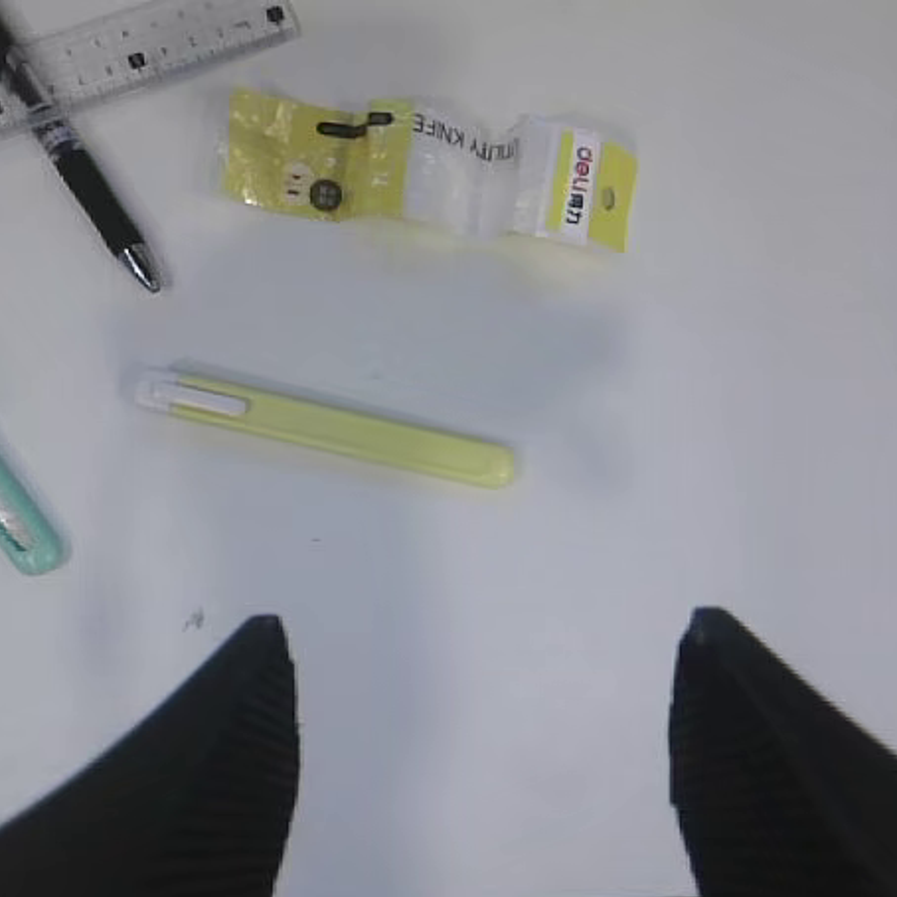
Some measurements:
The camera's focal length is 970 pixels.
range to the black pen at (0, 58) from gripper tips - 30.9 centimeters
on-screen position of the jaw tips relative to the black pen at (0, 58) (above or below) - below
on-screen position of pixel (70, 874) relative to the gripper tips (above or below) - below
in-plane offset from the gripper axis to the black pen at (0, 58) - left 15.7 centimeters, up 5.3 centimeters
